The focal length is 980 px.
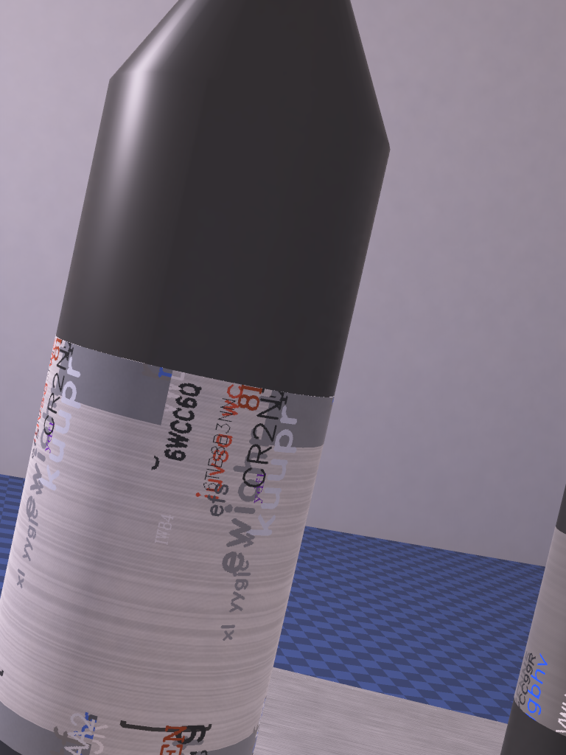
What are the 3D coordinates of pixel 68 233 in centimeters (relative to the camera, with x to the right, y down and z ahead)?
(-57.9, -39.0, 264.0)

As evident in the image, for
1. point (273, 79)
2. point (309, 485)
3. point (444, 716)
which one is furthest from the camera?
point (444, 716)

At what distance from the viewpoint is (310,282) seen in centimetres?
27.1

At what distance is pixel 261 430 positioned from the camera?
0.885ft

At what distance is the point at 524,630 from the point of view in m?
2.258

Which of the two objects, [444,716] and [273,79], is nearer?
[273,79]

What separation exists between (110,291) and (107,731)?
121 millimetres

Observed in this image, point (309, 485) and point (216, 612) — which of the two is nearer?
point (216, 612)

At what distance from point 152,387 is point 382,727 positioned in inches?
10.35

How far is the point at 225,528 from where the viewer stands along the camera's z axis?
0.269 metres

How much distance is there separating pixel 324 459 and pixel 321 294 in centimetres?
262.1

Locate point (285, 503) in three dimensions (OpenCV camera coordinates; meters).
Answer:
(0.001, 0.036, 0.282)

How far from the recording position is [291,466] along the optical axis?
0.280 m

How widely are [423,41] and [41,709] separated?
2792 millimetres

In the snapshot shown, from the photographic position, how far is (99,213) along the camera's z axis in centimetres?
27.5

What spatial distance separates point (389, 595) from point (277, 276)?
2.126 m

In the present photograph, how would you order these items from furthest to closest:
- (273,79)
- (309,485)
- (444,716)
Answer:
(444,716) > (309,485) > (273,79)

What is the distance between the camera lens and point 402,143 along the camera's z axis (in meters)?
2.829

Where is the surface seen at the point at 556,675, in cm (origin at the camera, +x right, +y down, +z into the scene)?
(10.9, 11.8, 38.7)

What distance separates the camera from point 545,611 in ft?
1.306

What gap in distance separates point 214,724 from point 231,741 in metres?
0.011

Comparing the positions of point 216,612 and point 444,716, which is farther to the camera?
point 444,716

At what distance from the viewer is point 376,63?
9.141ft
